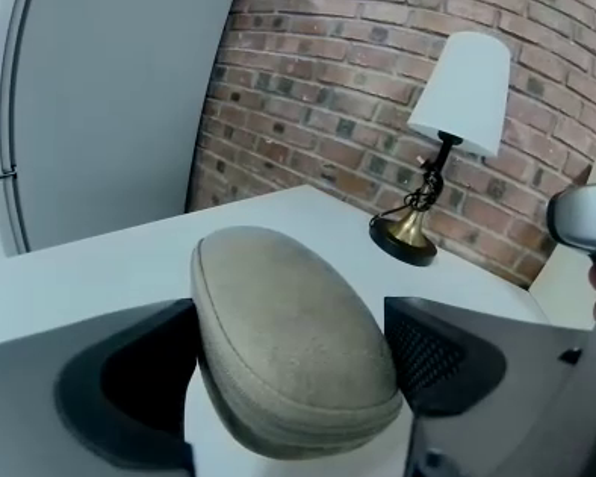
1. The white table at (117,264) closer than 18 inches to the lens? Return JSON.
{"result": true}
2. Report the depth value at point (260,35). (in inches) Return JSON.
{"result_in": 19.2}
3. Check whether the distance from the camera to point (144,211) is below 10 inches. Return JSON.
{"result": false}
